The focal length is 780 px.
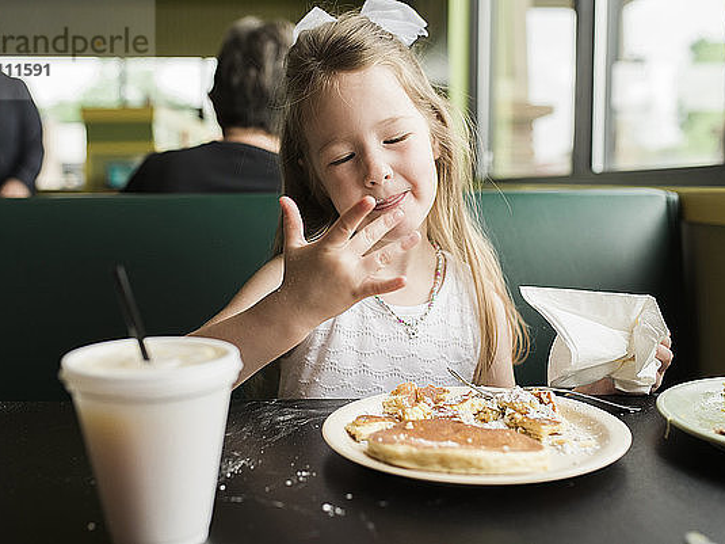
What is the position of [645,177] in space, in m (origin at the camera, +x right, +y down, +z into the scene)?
(0.87, -0.29, 2.40)

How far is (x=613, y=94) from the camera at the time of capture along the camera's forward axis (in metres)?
2.96

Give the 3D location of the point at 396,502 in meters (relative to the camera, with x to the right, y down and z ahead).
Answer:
(0.03, 0.18, 0.60)

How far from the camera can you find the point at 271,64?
7.36 feet

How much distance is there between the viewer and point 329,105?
1300 mm

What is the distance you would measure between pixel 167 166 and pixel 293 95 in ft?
2.64

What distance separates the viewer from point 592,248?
172 centimetres

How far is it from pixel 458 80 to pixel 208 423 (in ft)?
13.4

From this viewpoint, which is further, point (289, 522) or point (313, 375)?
point (313, 375)

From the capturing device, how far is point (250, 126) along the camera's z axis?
2.25 m

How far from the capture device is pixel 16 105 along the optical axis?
336cm

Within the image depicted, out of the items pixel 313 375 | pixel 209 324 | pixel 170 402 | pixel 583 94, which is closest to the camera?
pixel 170 402

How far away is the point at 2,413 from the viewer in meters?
0.85

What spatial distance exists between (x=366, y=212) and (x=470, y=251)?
0.75 meters

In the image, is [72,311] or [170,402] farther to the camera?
[72,311]

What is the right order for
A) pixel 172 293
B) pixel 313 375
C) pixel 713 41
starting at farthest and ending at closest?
pixel 713 41, pixel 172 293, pixel 313 375

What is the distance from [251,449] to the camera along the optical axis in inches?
28.5

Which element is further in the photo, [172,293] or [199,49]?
[199,49]

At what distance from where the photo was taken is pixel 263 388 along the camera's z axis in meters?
1.59

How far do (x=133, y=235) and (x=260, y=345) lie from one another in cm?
81

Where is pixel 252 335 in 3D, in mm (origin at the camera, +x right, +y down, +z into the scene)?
(-133, 77, 947)

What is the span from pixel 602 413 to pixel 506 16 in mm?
3679

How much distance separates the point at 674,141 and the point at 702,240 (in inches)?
38.3
